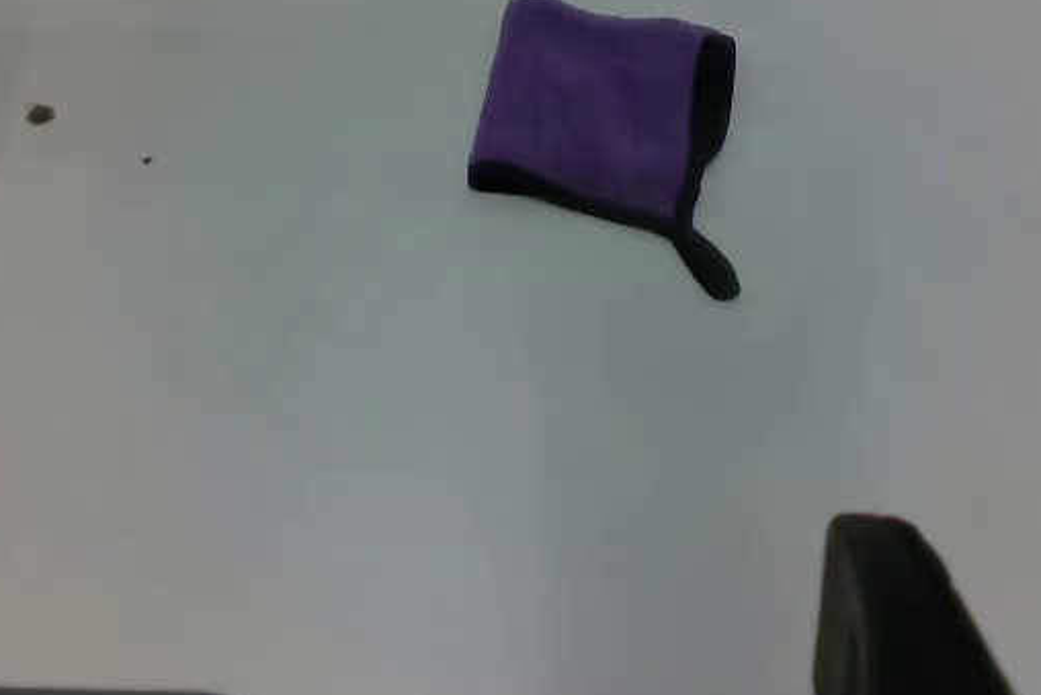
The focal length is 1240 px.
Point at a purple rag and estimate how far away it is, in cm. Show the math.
Location: (595, 111)
Edge pixels: (483, 108), (710, 163)
Size in the image = sqrt((710 - 483)^2 + (163 - 108)^2) = 234 px
Physical size ≈ 11.0 cm
Distance = focal length * physical size / size in the image = 1240 * 11.0 / 234 = 58.3 cm
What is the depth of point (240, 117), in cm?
60.7
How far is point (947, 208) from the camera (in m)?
0.585
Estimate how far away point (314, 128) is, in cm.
60.4
